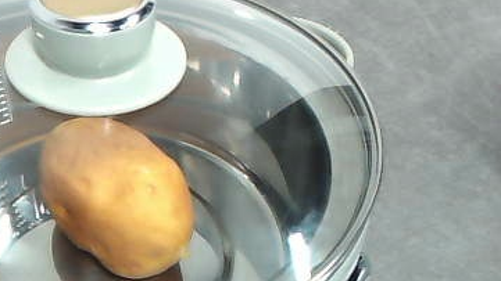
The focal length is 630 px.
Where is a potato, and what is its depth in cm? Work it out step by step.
Pixel: (115, 194)
Edges: (48, 135), (182, 253)
Size in the image = √((182 − 48)² + (253 − 135)²) = 179 px
Actual size ≈ 8.8 cm
Distance = focal length × actual size / size in the image = 630 × 8.8 / 179 = 31.0 cm
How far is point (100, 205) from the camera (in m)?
0.286
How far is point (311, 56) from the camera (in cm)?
31.3
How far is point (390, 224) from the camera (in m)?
0.413
